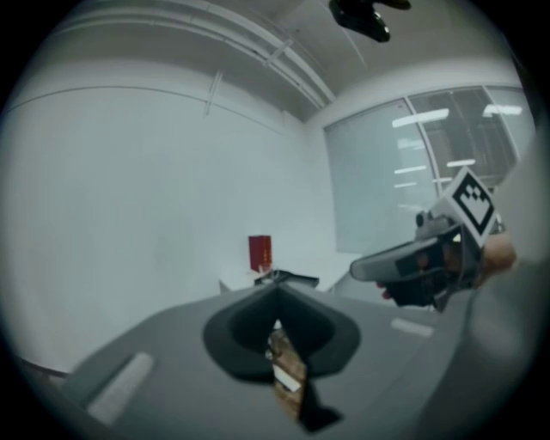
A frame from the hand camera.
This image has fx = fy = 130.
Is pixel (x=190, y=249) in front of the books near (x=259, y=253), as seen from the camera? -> yep
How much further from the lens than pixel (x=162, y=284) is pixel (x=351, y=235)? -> about 729 mm
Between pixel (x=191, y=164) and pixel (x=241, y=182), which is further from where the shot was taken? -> pixel (x=241, y=182)
